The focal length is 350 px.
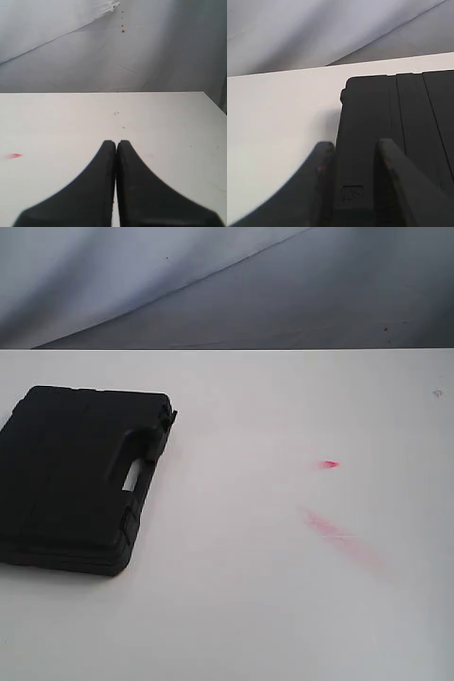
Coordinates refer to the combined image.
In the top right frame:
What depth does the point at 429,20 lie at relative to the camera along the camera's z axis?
0.917 m

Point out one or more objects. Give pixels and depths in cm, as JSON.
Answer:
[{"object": "case", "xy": [452, 137], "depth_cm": 35.8}]

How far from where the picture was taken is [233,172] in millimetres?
455

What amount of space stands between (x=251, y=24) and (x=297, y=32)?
118 millimetres

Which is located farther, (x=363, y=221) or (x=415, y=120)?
(x=415, y=120)

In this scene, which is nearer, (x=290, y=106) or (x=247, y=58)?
(x=290, y=106)

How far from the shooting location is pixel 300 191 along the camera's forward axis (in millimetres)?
84

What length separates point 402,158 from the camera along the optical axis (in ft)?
0.339

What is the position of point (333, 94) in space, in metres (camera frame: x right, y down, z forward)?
(-0.012, -0.032, 0.596)

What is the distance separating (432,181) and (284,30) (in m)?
0.704

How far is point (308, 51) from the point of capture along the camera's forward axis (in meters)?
0.949

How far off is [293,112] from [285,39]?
41.8cm

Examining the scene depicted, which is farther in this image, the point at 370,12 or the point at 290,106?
the point at 370,12

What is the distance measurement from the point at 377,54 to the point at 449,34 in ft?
0.667

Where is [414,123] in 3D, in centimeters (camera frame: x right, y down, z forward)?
(8.2, 1.1, 38.9)

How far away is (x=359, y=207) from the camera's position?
11.63 inches

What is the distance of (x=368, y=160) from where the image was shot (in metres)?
0.345

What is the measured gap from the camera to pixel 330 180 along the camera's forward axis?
3.85 inches
